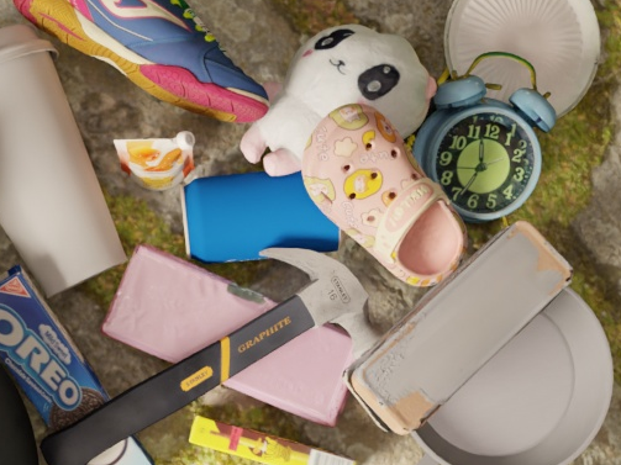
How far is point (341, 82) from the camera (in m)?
0.968
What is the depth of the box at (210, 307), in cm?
102.6
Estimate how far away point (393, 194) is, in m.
0.922
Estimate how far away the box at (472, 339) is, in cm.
98.3
